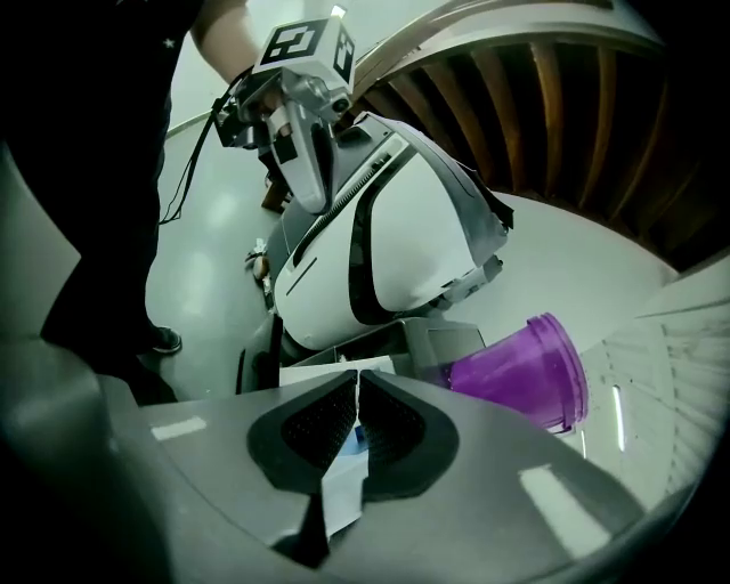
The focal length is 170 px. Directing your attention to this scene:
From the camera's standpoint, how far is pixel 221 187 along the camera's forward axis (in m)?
1.04

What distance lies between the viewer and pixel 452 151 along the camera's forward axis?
1.14 meters

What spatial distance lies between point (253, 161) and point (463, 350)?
2358 millimetres

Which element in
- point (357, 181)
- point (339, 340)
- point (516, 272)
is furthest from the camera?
point (516, 272)

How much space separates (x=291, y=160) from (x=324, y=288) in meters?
0.43

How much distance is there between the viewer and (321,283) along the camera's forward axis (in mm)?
542

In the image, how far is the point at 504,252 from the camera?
44.28 inches

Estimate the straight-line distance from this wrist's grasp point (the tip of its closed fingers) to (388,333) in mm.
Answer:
124

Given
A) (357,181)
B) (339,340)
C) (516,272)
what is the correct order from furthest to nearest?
(516,272)
(339,340)
(357,181)

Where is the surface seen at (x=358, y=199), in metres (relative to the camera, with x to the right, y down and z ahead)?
(-0.012, -0.245, 0.442)

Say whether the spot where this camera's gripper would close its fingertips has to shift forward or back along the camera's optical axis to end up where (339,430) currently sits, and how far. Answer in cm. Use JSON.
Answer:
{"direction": "back", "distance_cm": 2.5}

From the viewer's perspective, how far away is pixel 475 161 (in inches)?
41.35

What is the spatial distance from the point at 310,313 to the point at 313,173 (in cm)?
52.5

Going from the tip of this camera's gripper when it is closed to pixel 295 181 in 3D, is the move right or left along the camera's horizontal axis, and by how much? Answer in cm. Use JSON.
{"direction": "left", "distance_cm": 5.3}

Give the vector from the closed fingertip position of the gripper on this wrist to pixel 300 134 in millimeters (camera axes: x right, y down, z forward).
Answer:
(-44, -179, 2)

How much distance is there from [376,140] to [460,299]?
111.5 cm

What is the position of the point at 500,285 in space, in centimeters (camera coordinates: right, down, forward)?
(106.6, -1.9, 113.5)

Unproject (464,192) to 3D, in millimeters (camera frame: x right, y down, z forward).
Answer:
(228, -216, 325)

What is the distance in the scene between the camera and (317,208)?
0.498 feet

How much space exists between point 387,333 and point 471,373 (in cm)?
13.3

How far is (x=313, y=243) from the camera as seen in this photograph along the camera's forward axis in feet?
1.81

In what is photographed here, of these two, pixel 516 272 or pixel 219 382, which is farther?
pixel 516 272

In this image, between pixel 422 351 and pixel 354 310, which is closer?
pixel 422 351

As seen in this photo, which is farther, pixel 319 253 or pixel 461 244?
pixel 319 253

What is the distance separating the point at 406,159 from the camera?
1.173ft

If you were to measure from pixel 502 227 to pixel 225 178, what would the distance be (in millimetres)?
1902

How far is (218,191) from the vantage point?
39.75 inches
